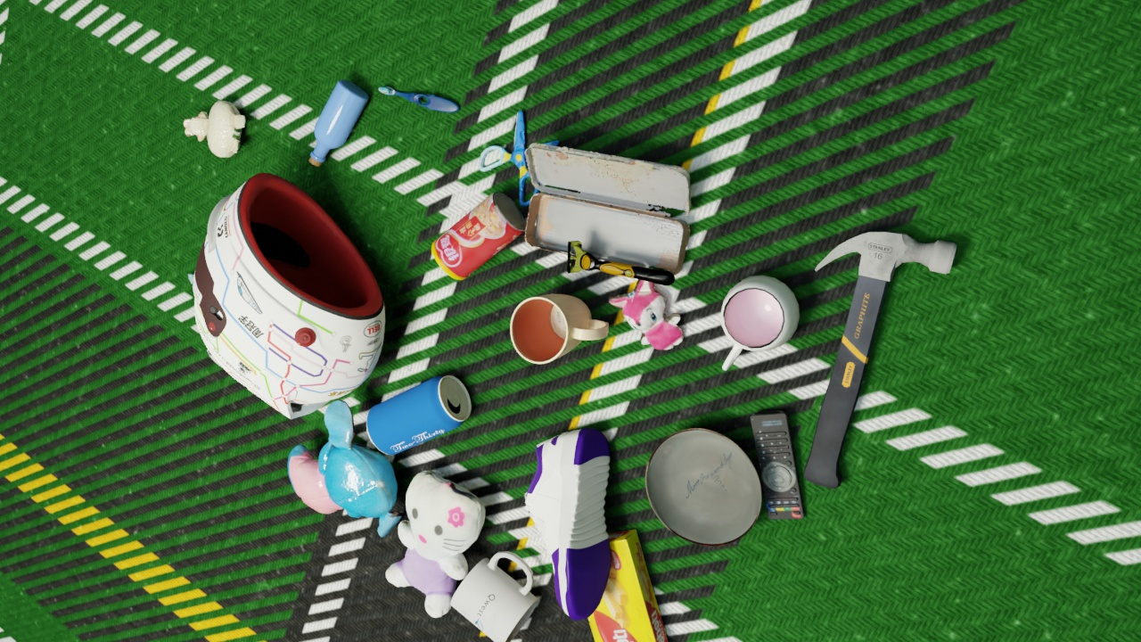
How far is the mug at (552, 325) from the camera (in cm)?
105.8
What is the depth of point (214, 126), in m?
1.254
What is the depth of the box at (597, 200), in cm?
103.4
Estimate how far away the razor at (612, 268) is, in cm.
102.5
